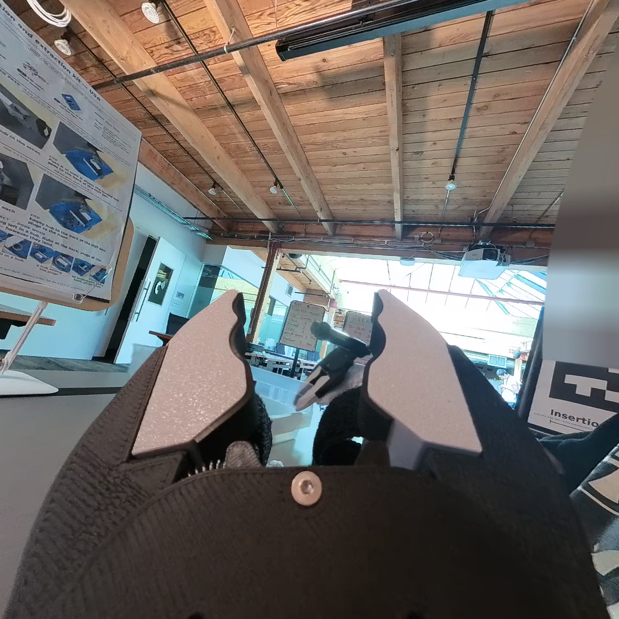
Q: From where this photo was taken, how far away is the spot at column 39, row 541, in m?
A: 0.046 meters
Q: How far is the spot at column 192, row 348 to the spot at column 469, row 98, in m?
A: 3.243 meters
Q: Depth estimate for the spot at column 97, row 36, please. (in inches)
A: 89.3 inches
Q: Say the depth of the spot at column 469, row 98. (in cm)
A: 229.8 centimeters
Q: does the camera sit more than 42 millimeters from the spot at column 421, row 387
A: yes
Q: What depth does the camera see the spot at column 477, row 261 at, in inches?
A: 138.6 inches
